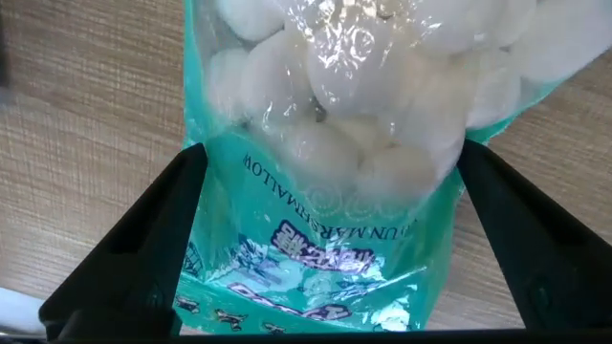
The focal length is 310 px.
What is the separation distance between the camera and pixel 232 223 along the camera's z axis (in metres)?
0.113

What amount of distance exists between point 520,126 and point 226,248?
12.1 cm

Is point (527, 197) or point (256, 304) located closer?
point (527, 197)

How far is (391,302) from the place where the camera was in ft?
0.410

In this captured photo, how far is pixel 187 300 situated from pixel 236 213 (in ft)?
0.163

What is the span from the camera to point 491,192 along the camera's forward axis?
9.7cm

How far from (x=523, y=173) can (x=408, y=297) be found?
7.0 cm

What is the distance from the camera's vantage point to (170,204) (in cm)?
8.8

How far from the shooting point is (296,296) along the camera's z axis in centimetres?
12.3

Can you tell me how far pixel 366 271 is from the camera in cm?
11.3

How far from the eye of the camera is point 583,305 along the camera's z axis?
0.220 ft

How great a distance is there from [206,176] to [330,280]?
0.059m

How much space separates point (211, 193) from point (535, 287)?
0.334ft

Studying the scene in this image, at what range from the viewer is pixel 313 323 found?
13.3 centimetres

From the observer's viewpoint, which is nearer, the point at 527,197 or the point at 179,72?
the point at 527,197

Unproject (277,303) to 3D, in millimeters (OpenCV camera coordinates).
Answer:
(-11, 53, 128)

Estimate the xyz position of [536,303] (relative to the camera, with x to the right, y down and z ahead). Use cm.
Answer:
(5.9, 3.4, 8.0)

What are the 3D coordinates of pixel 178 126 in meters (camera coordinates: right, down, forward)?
(-0.055, -0.020, 0.134)

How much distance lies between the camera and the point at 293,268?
0.370 ft
